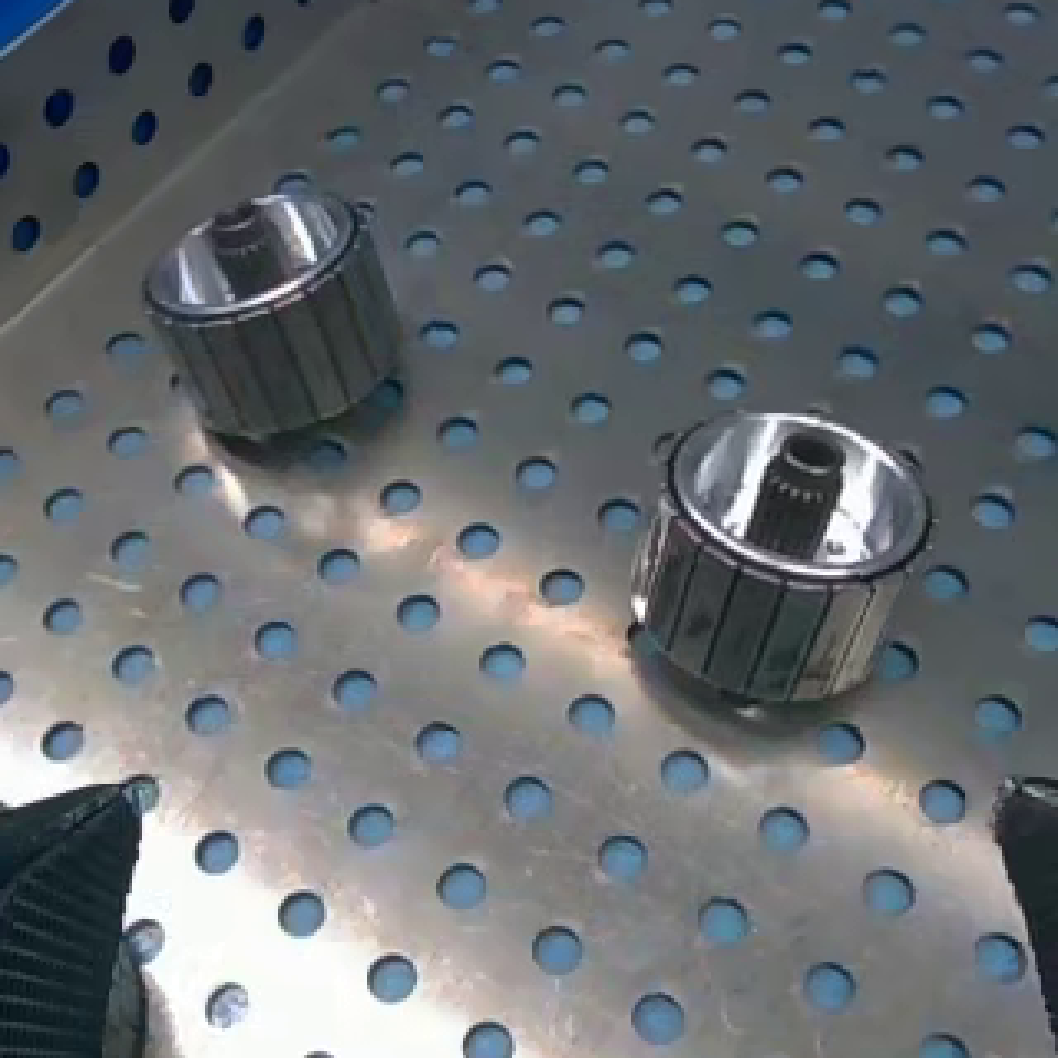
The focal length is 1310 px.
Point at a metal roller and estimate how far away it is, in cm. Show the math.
Position in the image: (785, 543)
Opposite edges: (715, 686), (829, 425)
Size in the image = √((829 − 715)² + (686 − 425)²) = 285 px
Real size ≈ 3.9 cm
Distance = focal length × real size ÷ size in the image = 1310 × 3.9 ÷ 285 = 17.9 cm
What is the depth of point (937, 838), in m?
0.180
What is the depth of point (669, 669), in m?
0.196
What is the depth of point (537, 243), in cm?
24.1
